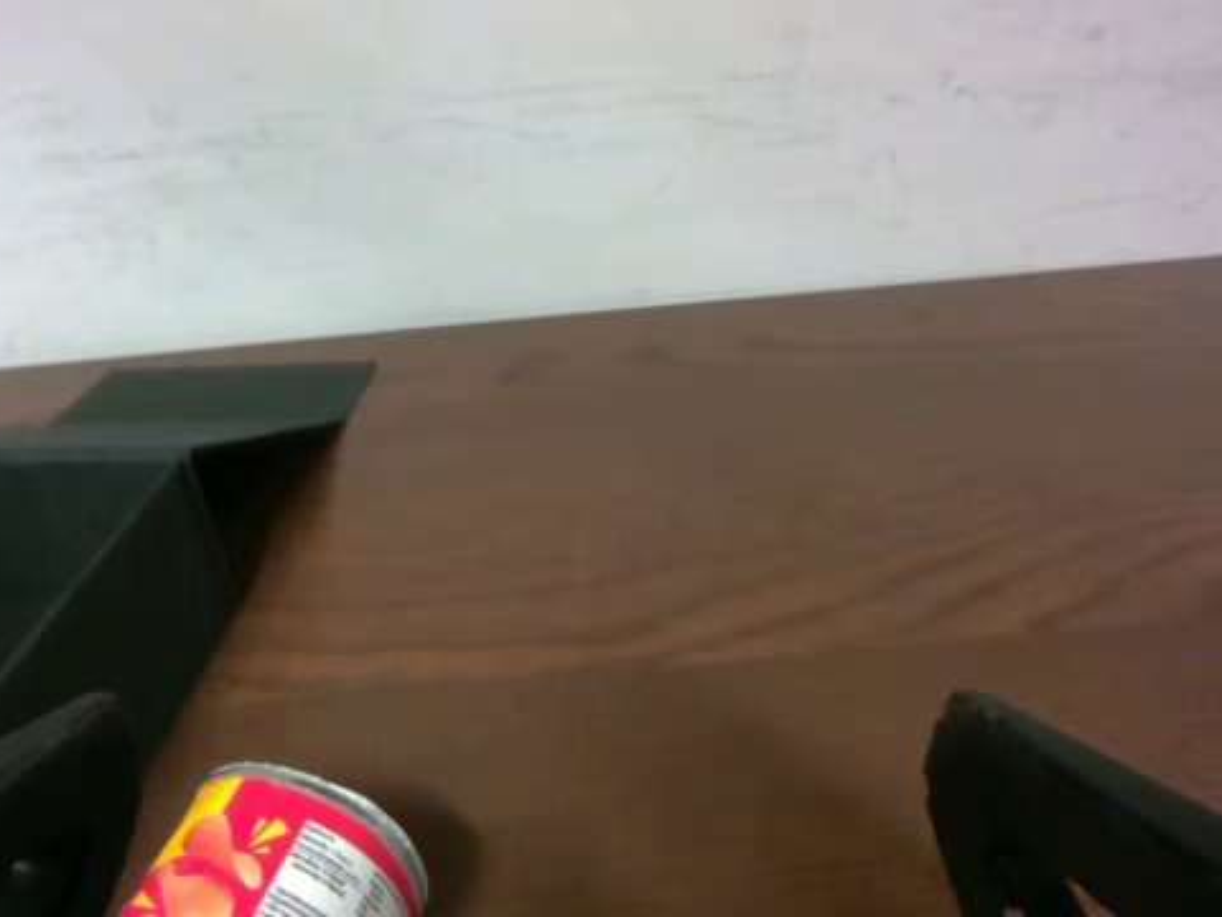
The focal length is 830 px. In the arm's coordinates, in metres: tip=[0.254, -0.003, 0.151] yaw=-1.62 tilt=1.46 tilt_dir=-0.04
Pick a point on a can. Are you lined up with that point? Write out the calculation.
Can: pixel (283, 849)
Going straight down, the gripper lands: below the image
Gap right in the image ≈ -0.066 m
Gap up in the image ≈ 0.053 m
Image right, in the arm's axes = (cos(yaw), sin(yaw)) = (cos(-1.62), sin(-1.62)) = (-0.049, -0.999)
Image up, in the arm's axes = (-sin(yaw), cos(yaw)) = (0.999, -0.049)
Move = gap right · image right + gap up · image up = -0.066 · (-0.049, -0.999) + 0.053 · (0.999, -0.049) = (0.056, 0.063) m
New position = tip + move = (0.254, -0.003) + (0.056, 0.063) = (0.310, 0.060) m
Length of the move = √(0.056² + 0.063²) = 0.084 m
Lined up (within 0.02 m)? 0.084 ≥ 0.02, so no
